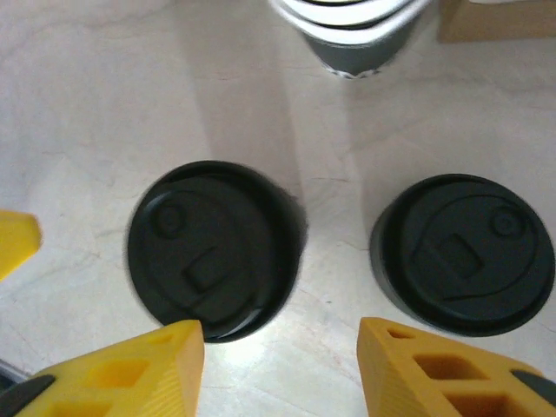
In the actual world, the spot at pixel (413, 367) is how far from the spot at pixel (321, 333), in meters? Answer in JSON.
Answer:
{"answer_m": 0.214}
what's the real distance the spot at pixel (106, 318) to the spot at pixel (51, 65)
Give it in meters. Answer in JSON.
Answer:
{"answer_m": 0.244}
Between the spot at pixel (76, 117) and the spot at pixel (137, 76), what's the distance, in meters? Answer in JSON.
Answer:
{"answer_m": 0.074}
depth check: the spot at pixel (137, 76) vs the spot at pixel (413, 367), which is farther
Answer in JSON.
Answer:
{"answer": "spot at pixel (137, 76)"}
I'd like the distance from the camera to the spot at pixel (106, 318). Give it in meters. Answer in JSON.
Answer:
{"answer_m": 0.322}
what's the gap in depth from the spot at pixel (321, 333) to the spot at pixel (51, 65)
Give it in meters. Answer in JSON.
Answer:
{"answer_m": 0.051}
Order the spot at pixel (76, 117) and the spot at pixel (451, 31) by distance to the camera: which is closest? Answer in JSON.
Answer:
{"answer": "spot at pixel (451, 31)"}
